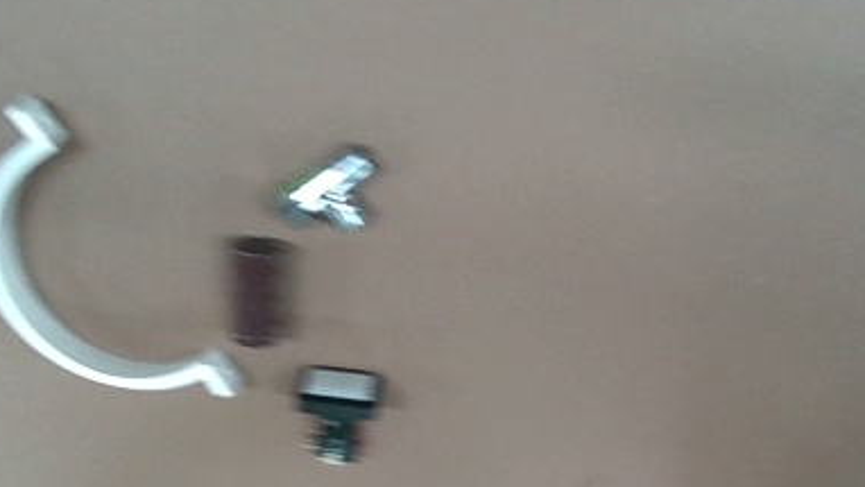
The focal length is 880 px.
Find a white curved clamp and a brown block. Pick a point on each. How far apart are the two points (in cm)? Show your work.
White curved clamp: at (21, 302), depth ≈ 52.4 cm
Brown block: at (259, 286), depth ≈ 51.3 cm
Offset across the image ≈ 14.7 cm
Depth offset = 52.4 - 51.3 = 1.1 cm
Total distance = √(offset across the image² + depth offset²) = √(14.7² + 1.1²) = 14.7 cm
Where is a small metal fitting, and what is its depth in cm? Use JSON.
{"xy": [333, 189], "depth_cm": 49.0}
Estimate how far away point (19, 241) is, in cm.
52.3
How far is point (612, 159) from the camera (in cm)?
50.1
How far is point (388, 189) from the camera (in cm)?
50.9
